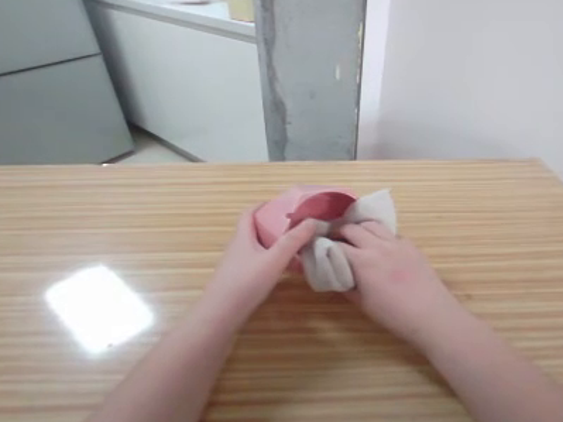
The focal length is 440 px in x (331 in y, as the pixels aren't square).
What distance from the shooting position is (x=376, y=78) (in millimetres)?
717

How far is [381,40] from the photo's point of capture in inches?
25.64

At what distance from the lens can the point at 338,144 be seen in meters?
0.847

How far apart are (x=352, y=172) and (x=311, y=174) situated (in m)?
0.058

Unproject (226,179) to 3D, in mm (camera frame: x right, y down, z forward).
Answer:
(-73, -58, 610)

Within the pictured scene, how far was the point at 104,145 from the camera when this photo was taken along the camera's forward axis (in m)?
1.721

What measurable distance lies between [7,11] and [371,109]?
45.35 inches

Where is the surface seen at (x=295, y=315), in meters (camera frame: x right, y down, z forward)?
(0.016, 0.117, 0.429)

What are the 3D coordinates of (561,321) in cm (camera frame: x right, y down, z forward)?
(24.7, 12.7, 39.8)

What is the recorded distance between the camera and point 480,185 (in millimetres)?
539

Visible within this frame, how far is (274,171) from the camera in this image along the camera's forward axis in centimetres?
62.3

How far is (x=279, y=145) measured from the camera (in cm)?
102.2

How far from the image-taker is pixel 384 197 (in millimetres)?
413

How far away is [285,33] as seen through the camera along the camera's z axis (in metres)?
0.736
